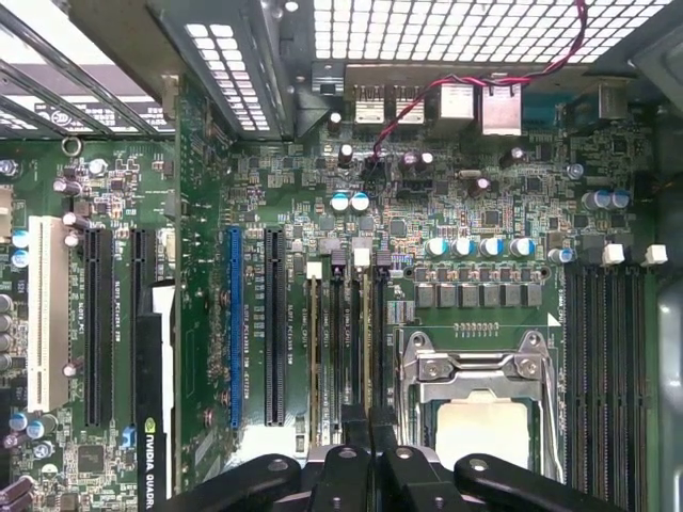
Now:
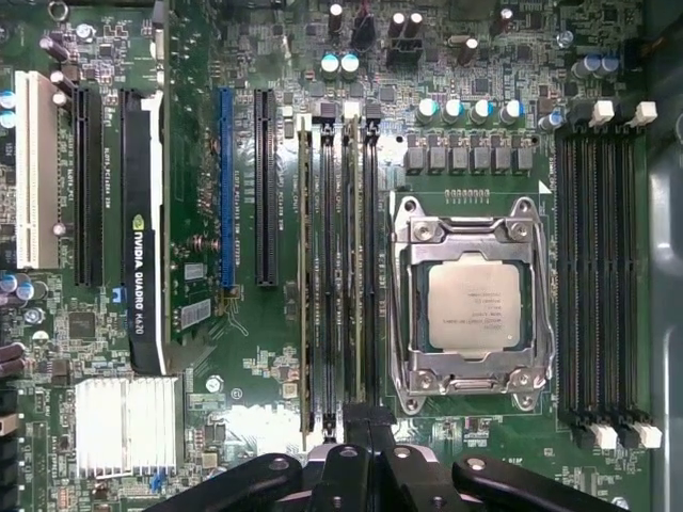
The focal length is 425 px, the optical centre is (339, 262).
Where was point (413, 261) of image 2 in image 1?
[422, 400]
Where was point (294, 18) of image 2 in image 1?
[304, 150]
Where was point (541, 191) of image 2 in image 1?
[550, 323]
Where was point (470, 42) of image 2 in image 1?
[481, 181]
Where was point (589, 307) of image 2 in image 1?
[598, 442]
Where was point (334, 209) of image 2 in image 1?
[343, 343]
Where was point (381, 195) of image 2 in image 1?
[390, 329]
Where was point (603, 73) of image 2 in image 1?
[613, 207]
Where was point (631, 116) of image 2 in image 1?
[641, 260]
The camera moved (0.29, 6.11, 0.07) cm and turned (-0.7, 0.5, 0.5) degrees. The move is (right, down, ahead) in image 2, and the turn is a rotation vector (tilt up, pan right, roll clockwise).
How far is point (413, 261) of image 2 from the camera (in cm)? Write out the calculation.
In image 1: (422, 400)
Lens distortion: small
Without the rotation = (422, 400) rotated by (0.7, -0.5, -0.5) degrees = (419, 393)
Shift in y = 393 - 261 = 132 px
Pixels from centre = 393 - 262 = 131 px
Depth = (focal length * move down - pixels from centre * move ahead) / shift = (425 * 6.11 - 131 * 0.07) / 132 = (2596.75 - 9.17) / 132 = 2587.58 / 132 = 19.6 cm
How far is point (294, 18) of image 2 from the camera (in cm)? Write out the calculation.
In image 1: (304, 150)
Lens distortion: small
Without the rotation = (304, 150) rotated by (0.7, -0.5, -0.5) degrees = (299, 145)
Shift in y = 145 - 18 = 127 px
Pixels from centre = 145 - 262 = -117 px
Depth = (focal length * move down - pixels from centre * move ahead) / shift = (425 * 6.11 - (-117) * 0.07) / 127 = (2596.75 - (-8.19)) / 127 = 2604.94 / 127 = 20.5 cm
